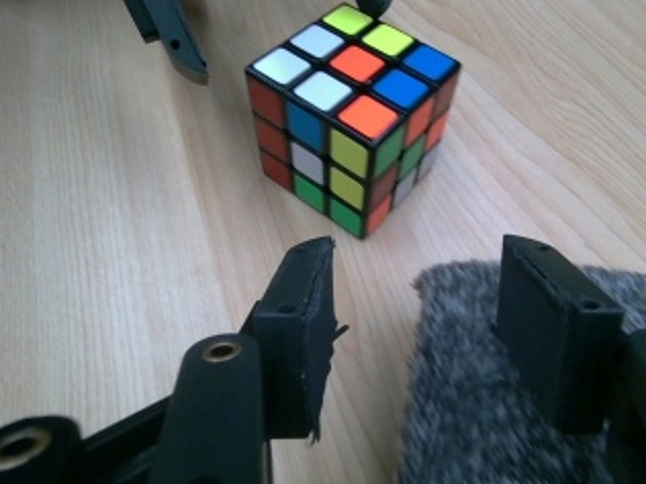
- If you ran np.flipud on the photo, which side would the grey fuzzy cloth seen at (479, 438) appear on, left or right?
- right
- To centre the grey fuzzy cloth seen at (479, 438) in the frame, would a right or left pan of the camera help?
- right
